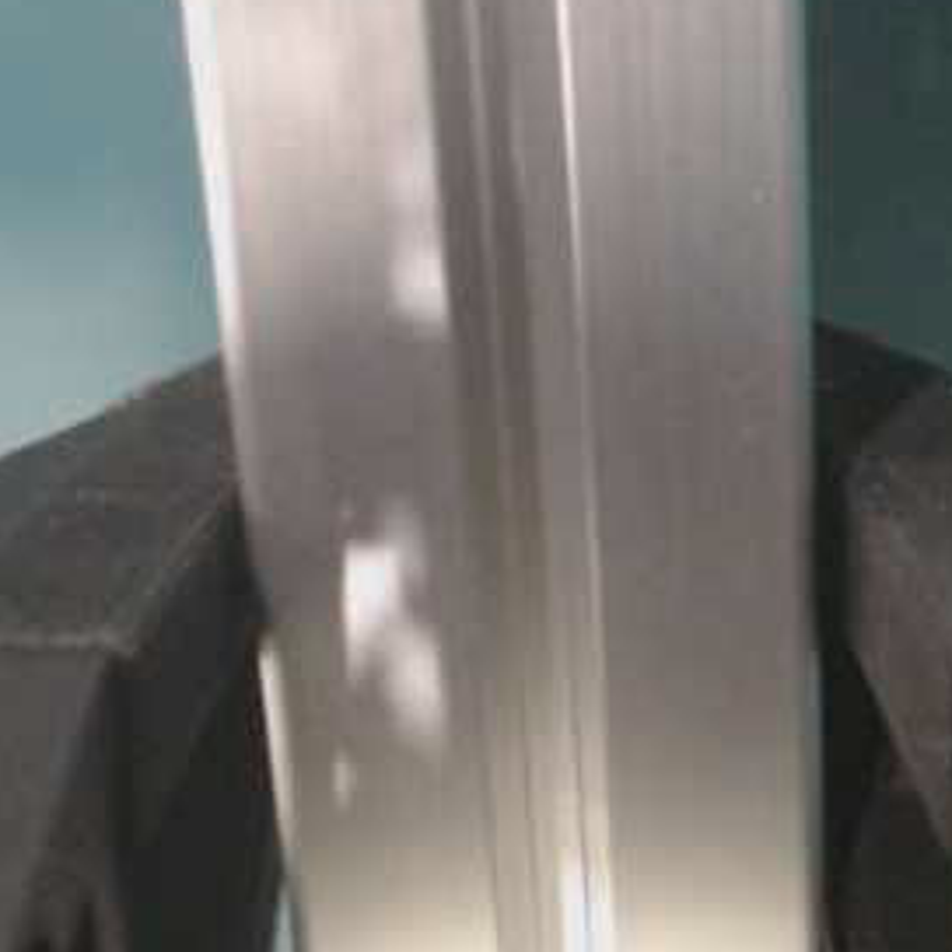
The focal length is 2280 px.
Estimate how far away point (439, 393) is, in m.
0.113
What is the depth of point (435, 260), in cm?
11.1
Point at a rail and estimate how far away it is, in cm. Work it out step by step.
Pixel: (484, 96)
Opposite edges: (208, 217), (803, 198)
Apparent size = sqrt((803 - 208)^2 + (217 - 198)^2) = 595 px
Real size ≈ 2.9 cm
Distance = focal length * real size / apparent size = 2280 * 2.9 / 595 = 11.1 cm
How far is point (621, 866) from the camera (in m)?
0.123
